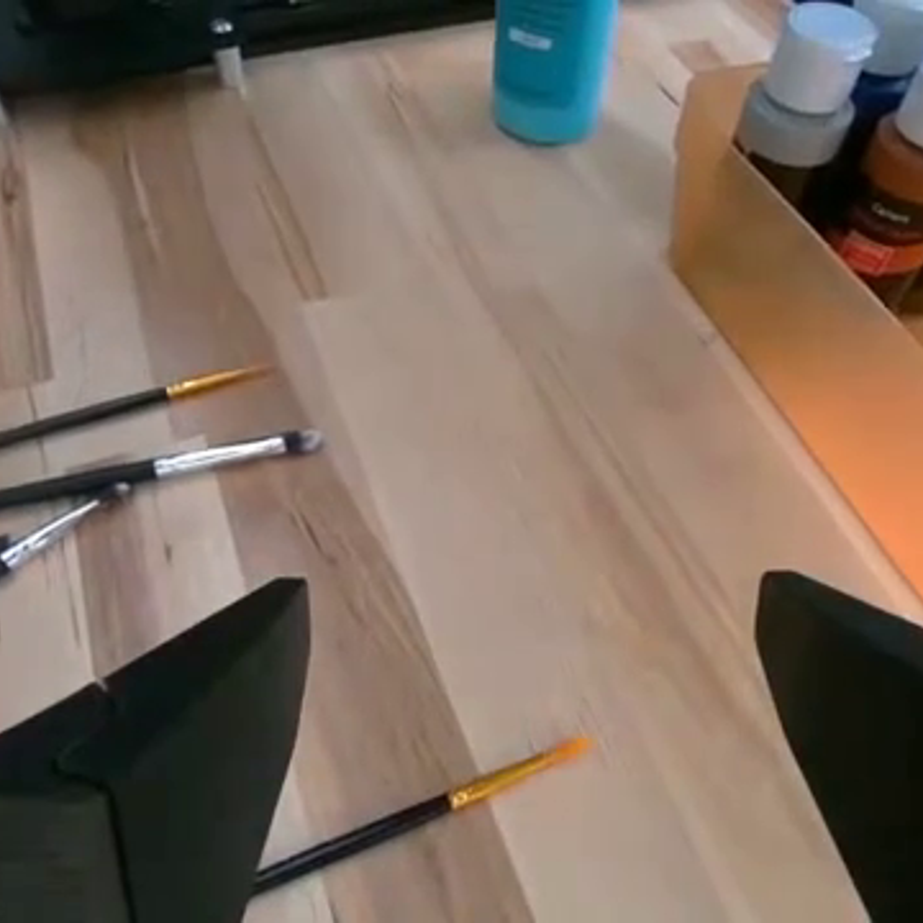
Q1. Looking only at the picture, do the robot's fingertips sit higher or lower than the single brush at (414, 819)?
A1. Higher

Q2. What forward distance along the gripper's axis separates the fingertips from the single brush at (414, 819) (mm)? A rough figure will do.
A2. Roughly 65mm

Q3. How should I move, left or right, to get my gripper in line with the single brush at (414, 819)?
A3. Left

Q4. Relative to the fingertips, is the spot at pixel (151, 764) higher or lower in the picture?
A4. Lower

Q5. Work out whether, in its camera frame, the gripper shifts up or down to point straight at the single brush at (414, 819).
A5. Down

